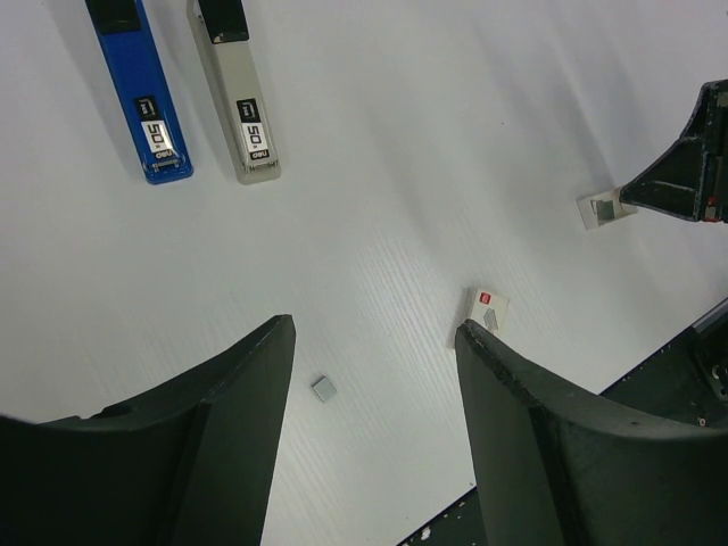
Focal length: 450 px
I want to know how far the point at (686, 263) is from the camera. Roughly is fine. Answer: About 45 cm from the camera.
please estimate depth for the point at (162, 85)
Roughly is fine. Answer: It's about 29 cm away.
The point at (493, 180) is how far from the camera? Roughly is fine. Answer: Depth: 40 cm.
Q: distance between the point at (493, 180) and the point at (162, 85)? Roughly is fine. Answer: Estimated: 27 cm.
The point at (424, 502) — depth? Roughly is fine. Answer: It's roughly 34 cm from the lens.
